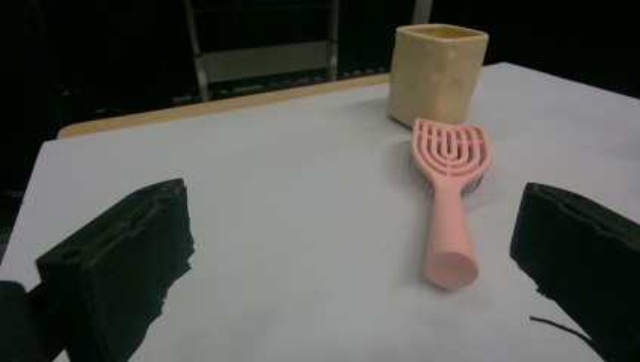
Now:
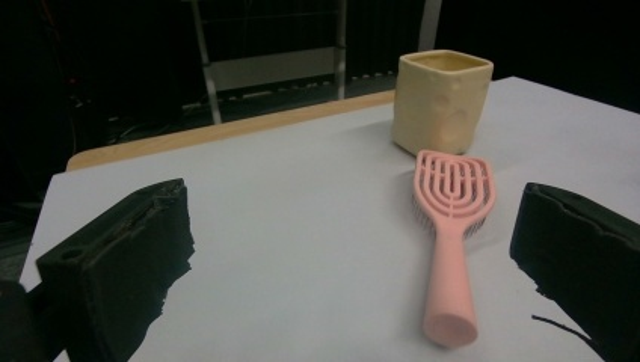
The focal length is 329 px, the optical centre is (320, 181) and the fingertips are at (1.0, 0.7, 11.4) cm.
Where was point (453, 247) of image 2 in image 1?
[451, 200]
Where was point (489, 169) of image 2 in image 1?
[485, 135]
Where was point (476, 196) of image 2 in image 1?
[472, 158]
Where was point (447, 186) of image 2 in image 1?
[444, 148]
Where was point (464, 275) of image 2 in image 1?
[463, 222]
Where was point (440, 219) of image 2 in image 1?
[438, 177]
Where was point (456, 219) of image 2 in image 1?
[454, 177]
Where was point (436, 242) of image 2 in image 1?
[435, 197]
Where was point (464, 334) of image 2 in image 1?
[464, 273]
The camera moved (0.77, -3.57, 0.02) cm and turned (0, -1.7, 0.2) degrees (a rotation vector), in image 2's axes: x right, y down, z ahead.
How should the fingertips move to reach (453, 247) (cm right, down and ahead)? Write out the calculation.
In image 1: (451, 200)
Lens distortion: small
Without the rotation = (451, 200) rotated by (0, 1.7, -0.2) degrees = (463, 200)
Shift in y = 200 − 247 = -47 px
Pixels from centre = 200 − 181 = 19 px
Depth = (focal length × move down − pixels from centre × move ahead) / shift = (329 × (-3.57) − 19 × 0.02) / (-47) = (-1174.53 − 0.38) / (-47) = -1174.91 / (-47) = 25.0 cm
Right of the camera = (x − centre x) × depth / focal length = (453 − 320) × 25.0 / 329 = 10.1 cm
Down from the camera = (y − centre y) × depth / focal length = (247 − 181) × 25.0 / 329 = 5.0 cm
Offset = (right, down, depth) − fingertips = (10.1, 5.0, 25.0) − (1.0, 0.7, 11.4) = (9.1, 4.3, 13.6) cm
Would the fingertips close on that exact spot? no
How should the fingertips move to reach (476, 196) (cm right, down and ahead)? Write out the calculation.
In image 1: (472, 158)
Lens distortion: small
Without the rotation = (472, 158) rotated by (0, 1.7, -0.2) degrees = (484, 157)
Shift in y = 157 − 196 = -39 px
Pixels from centre = 157 − 181 = -24 px
Depth = (focal length × move down − pixels from centre × move ahead) / shift = (329 × (-3.57) − (-24) × 0.02) / (-39) = (-1174.53 − (-0.48)) / (-39) = -1174.05 / (-39) = 30.1 cm
Right of the camera = (x − centre x) × depth / focal length = (476 − 320) × 30.1 / 329 = 14.3 cm
Down from the camera = (y − centre y) × depth / focal length = (196 − 181) × 30.1 / 329 = 1.4 cm
Offset = (right, down, depth) − fingertips = (14.3, 1.4, 30.1) − (1.0, 0.7, 11.4) = (13.3, 0.7, 18.7) cm
Would the fingertips close on that exact spot? no
